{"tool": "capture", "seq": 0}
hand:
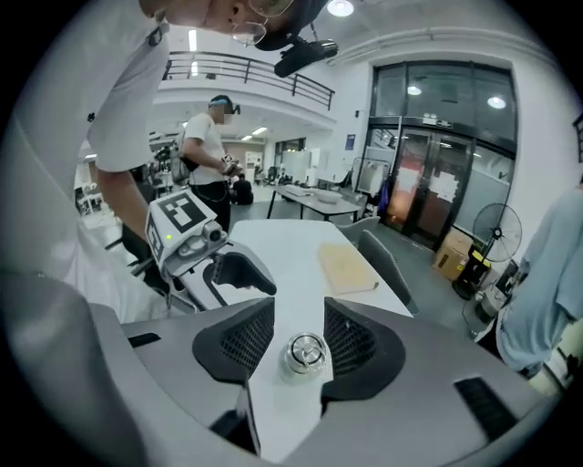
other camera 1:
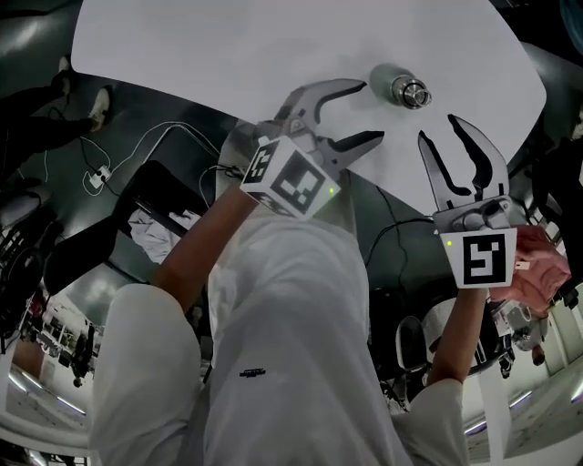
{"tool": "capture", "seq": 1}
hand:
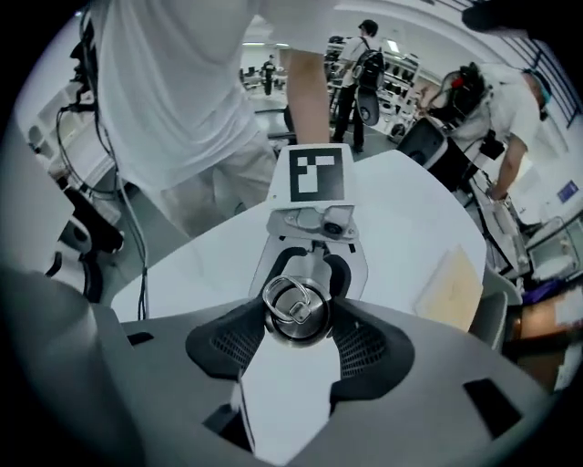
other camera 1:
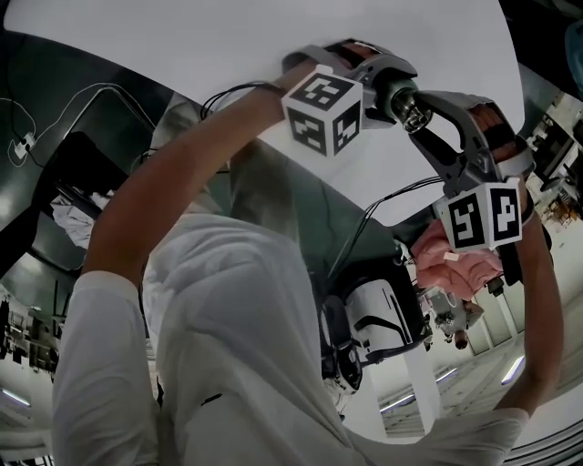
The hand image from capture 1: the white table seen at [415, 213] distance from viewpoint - 12.5 inches.
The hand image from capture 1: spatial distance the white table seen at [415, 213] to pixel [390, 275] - 8.6 inches.
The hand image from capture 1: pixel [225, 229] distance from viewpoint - 11.2 inches.
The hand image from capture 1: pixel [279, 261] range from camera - 5.8 inches.
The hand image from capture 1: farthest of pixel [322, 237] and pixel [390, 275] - Pixel [390, 275].
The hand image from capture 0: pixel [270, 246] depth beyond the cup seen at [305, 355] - 17.1 inches.
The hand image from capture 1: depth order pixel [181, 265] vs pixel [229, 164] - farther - Pixel [229, 164].
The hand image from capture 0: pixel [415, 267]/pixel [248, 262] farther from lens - Pixel [415, 267].
